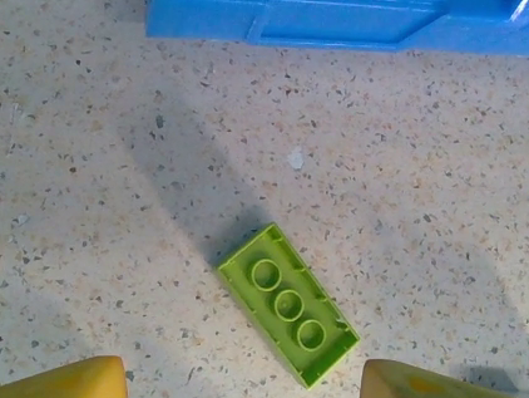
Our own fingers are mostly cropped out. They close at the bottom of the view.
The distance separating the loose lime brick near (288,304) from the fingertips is 5 in.
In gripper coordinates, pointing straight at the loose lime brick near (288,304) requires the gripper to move down.
